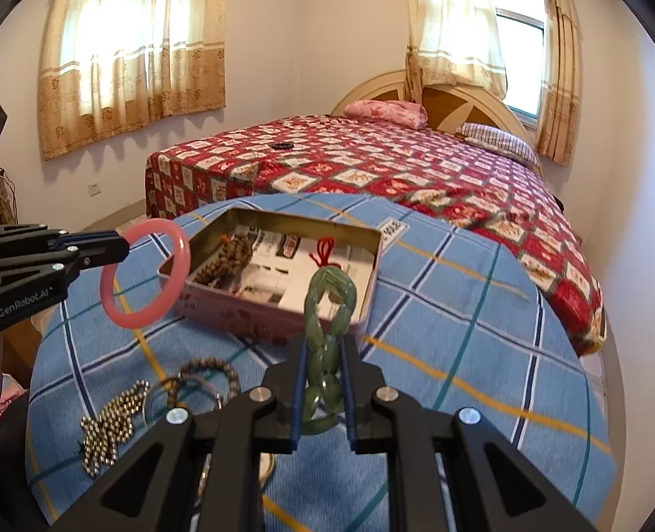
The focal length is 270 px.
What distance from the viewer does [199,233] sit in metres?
0.280

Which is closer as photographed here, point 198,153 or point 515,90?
point 198,153

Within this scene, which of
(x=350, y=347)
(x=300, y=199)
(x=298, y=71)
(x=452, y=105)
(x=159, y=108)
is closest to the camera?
(x=350, y=347)

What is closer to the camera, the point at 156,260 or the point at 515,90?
the point at 156,260

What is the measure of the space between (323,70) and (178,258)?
283.6 centimetres

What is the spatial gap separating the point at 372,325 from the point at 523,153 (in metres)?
1.888

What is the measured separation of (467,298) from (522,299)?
80 mm

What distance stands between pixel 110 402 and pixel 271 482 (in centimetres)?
14.3

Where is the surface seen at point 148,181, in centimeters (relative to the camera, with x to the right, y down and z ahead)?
(-84.2, -40.6, 103.2)

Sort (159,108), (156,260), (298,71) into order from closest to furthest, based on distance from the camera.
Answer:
(156,260) → (159,108) → (298,71)

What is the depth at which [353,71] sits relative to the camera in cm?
205.6

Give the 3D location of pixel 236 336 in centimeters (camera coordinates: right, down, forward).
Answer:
(-8.0, 6.3, 22.7)

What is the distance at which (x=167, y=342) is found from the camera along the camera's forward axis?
209 millimetres

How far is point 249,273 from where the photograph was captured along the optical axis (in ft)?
0.970

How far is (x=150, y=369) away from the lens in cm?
18.4

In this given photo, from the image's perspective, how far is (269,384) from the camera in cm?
7.6

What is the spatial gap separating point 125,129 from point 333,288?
78.37 inches

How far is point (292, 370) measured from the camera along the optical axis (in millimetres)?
84

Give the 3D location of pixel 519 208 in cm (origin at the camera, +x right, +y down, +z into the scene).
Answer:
(52.0, -15.9, 58.6)

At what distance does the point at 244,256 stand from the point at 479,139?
189.5 cm

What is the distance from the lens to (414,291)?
28.5 cm

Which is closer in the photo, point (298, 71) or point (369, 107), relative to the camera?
point (369, 107)

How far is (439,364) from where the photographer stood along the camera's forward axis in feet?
0.677
